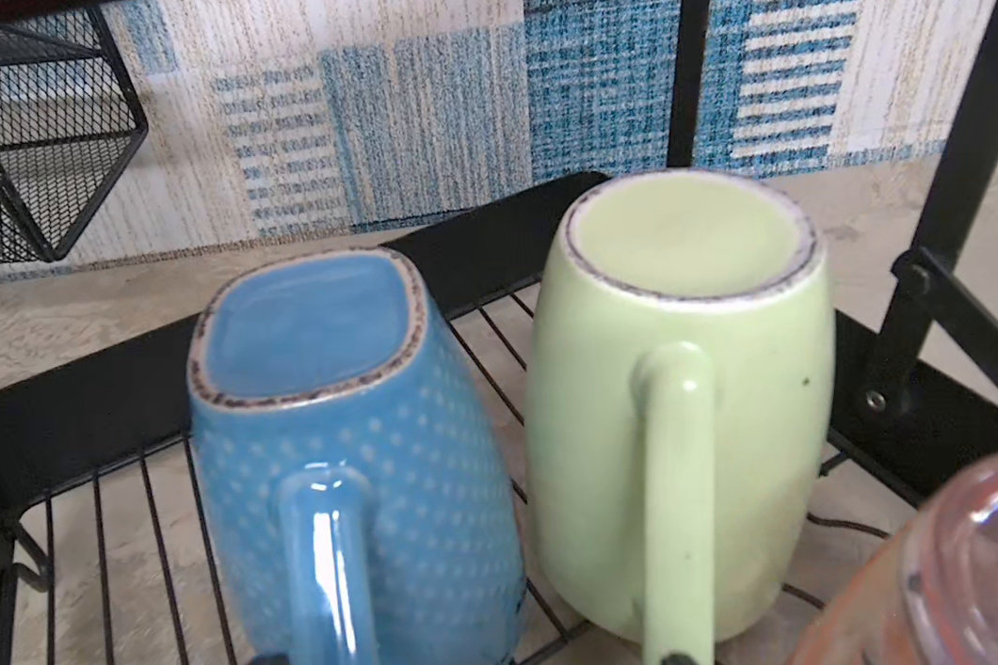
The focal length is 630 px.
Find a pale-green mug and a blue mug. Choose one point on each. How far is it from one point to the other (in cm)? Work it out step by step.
Pale-green mug: at (675, 406), depth ≈ 12.9 cm
Blue mug: at (352, 446), depth ≈ 11.9 cm
Difference across the image ≈ 6.4 cm
Depth difference = 12.9 - 11.9 = 1.0 cm
Distance = sqrt(difference across the image^2 + depth difference^2) = sqrt(6.4^2 + 1.0^2) = 6.5 cm
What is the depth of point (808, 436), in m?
0.141
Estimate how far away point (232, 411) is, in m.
0.113
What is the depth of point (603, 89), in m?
0.407
